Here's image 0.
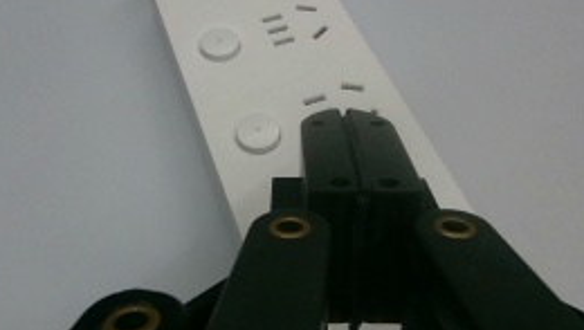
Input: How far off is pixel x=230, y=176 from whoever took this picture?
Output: roughly 155 millimetres
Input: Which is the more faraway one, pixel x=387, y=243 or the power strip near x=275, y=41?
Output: the power strip near x=275, y=41
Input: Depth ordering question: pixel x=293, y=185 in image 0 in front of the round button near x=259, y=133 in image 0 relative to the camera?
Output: yes
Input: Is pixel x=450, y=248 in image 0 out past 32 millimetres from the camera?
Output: yes
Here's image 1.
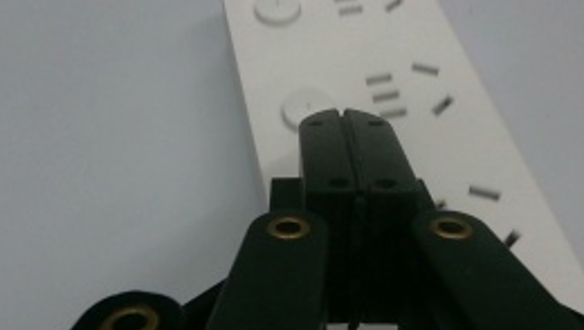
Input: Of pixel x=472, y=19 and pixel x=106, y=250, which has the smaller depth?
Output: pixel x=106, y=250
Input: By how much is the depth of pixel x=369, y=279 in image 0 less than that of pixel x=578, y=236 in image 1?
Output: 62 millimetres
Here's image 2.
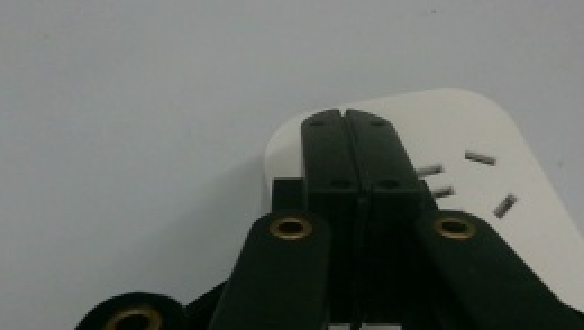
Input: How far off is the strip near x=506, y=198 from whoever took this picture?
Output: roughly 116 millimetres
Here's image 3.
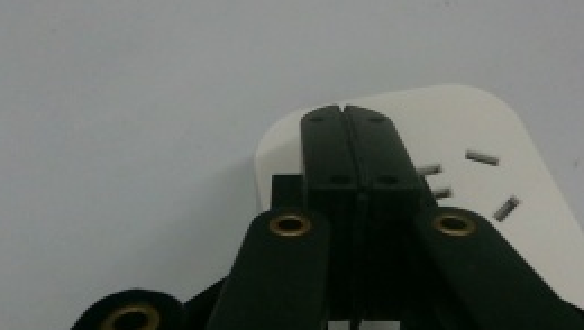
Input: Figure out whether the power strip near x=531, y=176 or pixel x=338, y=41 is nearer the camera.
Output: the power strip near x=531, y=176
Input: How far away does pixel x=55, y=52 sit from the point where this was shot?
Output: roughly 177 millimetres
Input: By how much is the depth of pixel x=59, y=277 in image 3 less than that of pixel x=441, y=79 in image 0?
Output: 81 millimetres
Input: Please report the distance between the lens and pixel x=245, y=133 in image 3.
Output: roughly 156 millimetres
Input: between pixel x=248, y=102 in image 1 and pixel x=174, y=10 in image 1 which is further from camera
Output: pixel x=174, y=10 in image 1
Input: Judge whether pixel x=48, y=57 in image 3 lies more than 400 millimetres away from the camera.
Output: no
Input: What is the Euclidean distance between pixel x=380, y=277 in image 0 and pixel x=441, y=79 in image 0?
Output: roughly 149 millimetres
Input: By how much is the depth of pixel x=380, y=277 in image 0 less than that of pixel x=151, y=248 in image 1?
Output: 63 millimetres
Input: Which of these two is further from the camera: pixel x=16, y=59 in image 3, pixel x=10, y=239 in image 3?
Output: pixel x=16, y=59 in image 3
